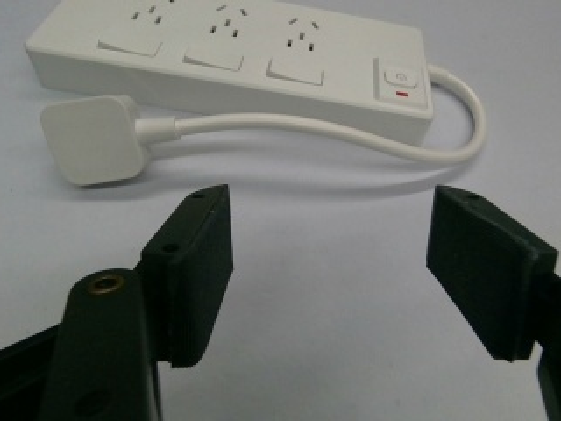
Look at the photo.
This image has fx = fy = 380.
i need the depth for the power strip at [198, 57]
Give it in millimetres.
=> 198 millimetres
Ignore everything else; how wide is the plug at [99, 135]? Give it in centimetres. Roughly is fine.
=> 3 centimetres
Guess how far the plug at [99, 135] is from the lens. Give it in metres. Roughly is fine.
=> 0.16 metres
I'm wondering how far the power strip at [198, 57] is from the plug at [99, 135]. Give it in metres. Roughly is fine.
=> 0.07 metres
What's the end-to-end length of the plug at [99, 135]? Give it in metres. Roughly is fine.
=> 0.05 metres
